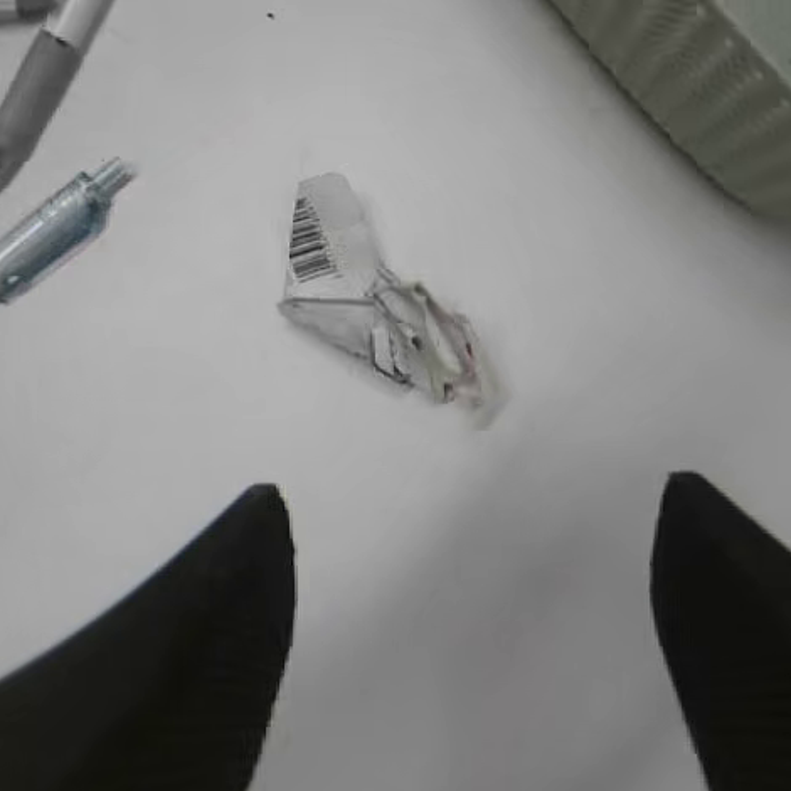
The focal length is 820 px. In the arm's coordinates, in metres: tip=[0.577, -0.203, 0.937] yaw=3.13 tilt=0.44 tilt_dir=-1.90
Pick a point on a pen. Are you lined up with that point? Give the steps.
Pen: at (64, 41)
Where the gripper would land: (400, 446)
Gap right in the image ≈ -0.101 m
Gap up in the image ≈ 0.128 m
Image right, in the arm's axes = (cos(yaw), sin(yaw)) = (cos(3.13), sin(3.13)) = (-1.000, 0.012)
Image up, in the arm's axes = (-sin(yaw), cos(yaw)) = (-0.012, -1.000)
Move = gap right × image right + gap up × image up = -0.101 × (-1.000, 0.012) + 0.128 × (-0.012, -1.000) = (0.099, -0.129) m
Target = tip + move = (0.577, -0.203) + (0.099, -0.129) = (0.676, -0.332) m
Length of the move = √(0.099² + (-0.129)²) = 0.163 m
Lined up (within 0.02 m)? 0.163 ≥ 0.02, so no
